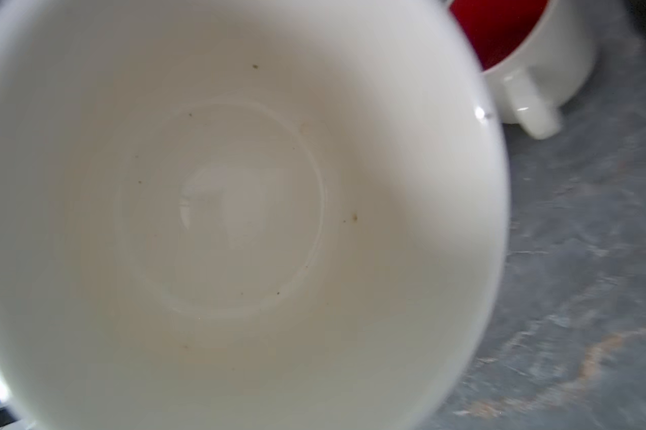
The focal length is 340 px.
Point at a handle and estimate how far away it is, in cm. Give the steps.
Location: (540, 118)
Endpoints: (506, 74), (553, 134)
Span in the image = sqrt((553 - 506)^2 + (134 - 74)^2) = 76 px
Actual span ≈ 4.7 cm
Depth = focal length * actual span / span in the image = 340 * 4.7 / 76 = 21.0 cm
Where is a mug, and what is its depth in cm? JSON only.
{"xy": [513, 8], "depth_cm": 26.2}
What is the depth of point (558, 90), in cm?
23.9
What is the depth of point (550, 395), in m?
0.224
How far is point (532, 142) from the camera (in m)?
0.266
